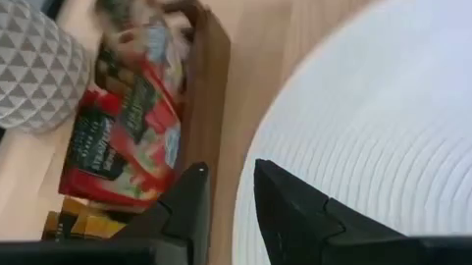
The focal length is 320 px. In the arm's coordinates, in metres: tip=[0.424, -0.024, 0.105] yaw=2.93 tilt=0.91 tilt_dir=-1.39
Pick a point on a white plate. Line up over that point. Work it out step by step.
White plate: at (385, 126)
Spot straight below the gripper: (295, 216)
Offset right in the picture ≈ 0.062 m
Offset up in the picture ≈ 0.049 m
Picture right, in the arm's axes = (cos(yaw), sin(yaw)) = (cos(2.93), sin(2.93)) = (-0.978, 0.210)
Picture up, in the arm's axes = (-sin(yaw), cos(yaw)) = (-0.210, -0.978)
Move = offset right × picture right + offset up × picture up = 0.062 × (-0.978, 0.210) + 0.049 × (-0.210, -0.978) = (-0.071, -0.035) m
New position = tip + move = (0.424, -0.024) + (-0.071, -0.035) = (0.353, -0.059) m
Length of the move = √((-0.071)² + (-0.035)²) = 0.079 m
Lined up already (within 0.02 m)? 0.079 ≥ 0.02, so no
